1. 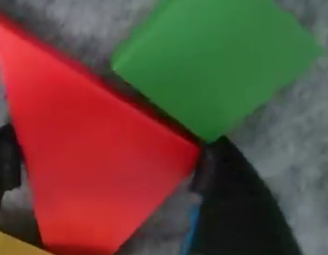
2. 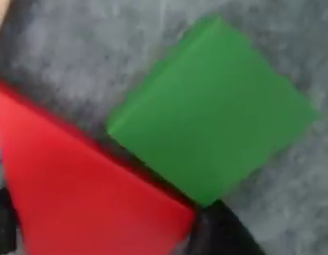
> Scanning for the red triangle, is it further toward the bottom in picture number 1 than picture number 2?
No.
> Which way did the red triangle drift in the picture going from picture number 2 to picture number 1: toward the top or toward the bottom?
Toward the top.
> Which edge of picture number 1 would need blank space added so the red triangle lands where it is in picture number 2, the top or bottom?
Top.
